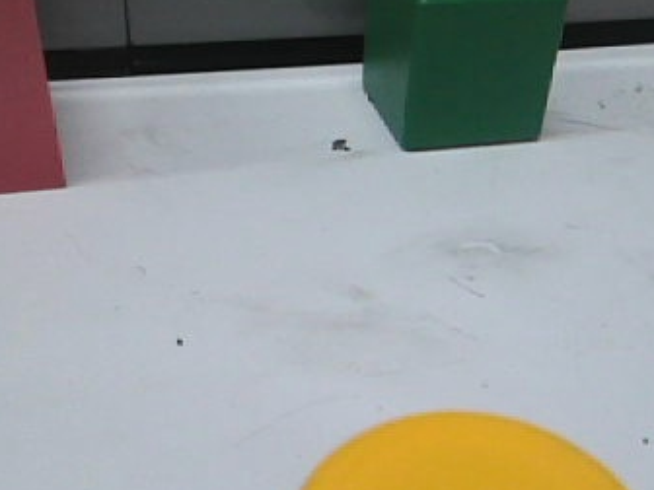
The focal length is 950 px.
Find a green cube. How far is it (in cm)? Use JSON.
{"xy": [462, 30], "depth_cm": 28.3}
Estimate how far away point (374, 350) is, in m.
0.230
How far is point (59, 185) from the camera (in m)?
0.271
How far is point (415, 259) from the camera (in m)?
0.262
